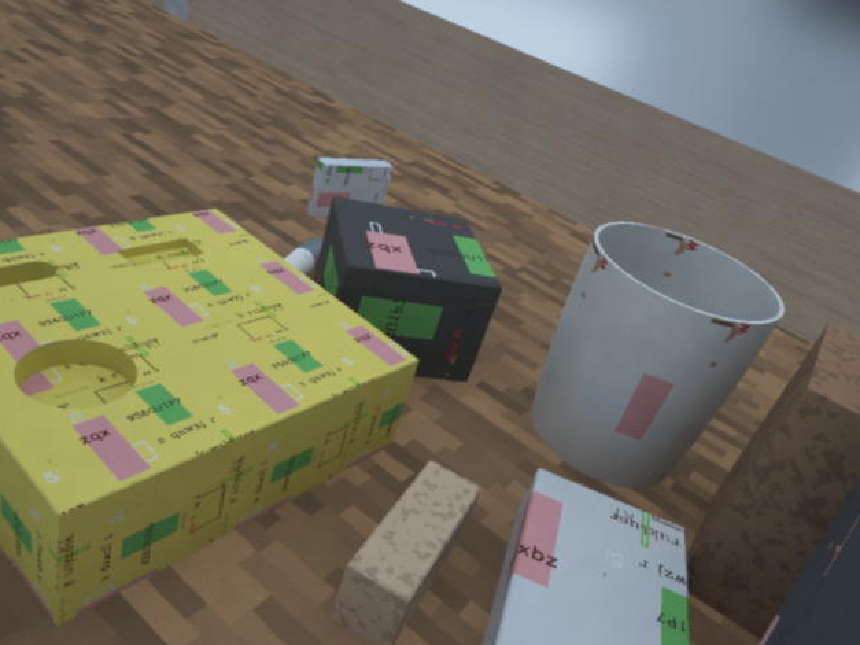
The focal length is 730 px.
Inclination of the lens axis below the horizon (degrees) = 30
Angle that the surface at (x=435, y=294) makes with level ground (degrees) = 90
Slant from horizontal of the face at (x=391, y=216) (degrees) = 0
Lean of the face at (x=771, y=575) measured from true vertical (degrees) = 0
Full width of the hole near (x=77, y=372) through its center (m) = 0.03
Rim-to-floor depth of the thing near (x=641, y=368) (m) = 0.09
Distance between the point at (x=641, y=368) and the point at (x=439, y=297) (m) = 0.09
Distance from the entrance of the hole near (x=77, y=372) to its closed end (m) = 0.01
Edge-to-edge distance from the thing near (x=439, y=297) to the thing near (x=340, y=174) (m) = 0.09
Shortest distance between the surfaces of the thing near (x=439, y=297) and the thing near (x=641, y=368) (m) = 0.03
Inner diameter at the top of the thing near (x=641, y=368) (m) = 0.08
